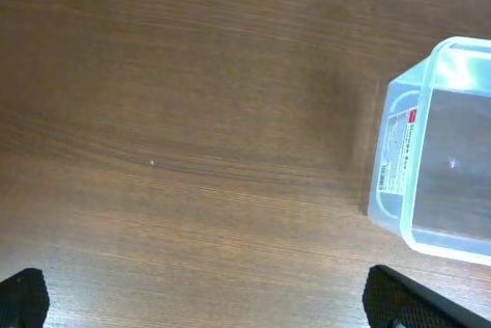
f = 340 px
Fingertips to the container at (454, 199): how far in millimeters? Digits only. Answer: 395
Sideways, where's the white label at (395, 161) compared to the fingertips in millimeters? Digits only. Use signs: + is right. Answer: +177
By how much should the gripper move forward to bring its tips level with the white label at (395, 161) in millimeters? Digits only. Answer: 217
